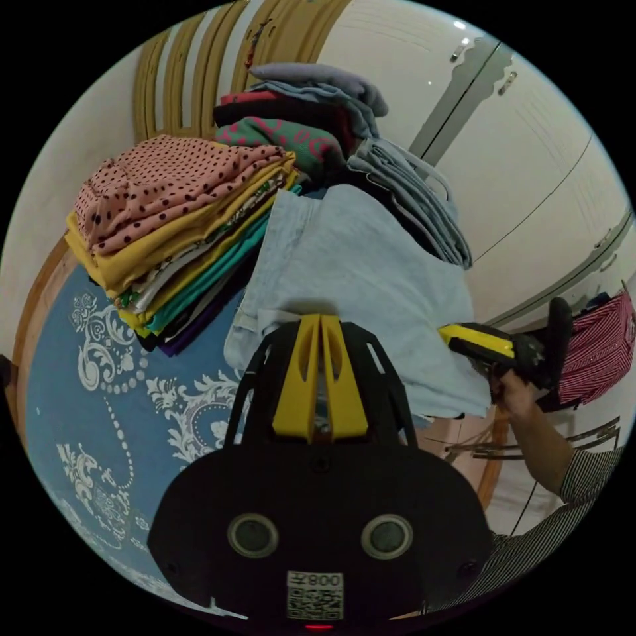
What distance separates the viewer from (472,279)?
3.427 feet

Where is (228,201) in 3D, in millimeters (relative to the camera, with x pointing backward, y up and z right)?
(-206, 171, -130)

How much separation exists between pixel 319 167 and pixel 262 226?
0.357 metres

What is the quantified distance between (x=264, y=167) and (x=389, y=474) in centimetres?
35.1

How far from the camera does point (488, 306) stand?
1139 millimetres

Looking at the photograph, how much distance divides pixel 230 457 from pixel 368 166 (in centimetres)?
53.5

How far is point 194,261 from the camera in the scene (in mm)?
219

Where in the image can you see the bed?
(73,370)

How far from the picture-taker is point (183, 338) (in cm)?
28.7

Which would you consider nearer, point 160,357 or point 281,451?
point 281,451

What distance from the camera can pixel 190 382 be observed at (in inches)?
11.76

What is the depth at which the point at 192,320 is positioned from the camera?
29.5 centimetres

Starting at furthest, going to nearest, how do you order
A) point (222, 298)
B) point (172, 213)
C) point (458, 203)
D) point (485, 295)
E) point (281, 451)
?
1. point (485, 295)
2. point (458, 203)
3. point (222, 298)
4. point (172, 213)
5. point (281, 451)

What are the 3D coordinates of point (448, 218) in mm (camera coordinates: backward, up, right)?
(-366, 273, 323)

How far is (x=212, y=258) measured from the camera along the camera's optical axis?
24.0 centimetres

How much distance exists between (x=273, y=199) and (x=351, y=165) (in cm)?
26.0

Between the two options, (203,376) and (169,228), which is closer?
(169,228)

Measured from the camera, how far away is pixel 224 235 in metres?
0.238
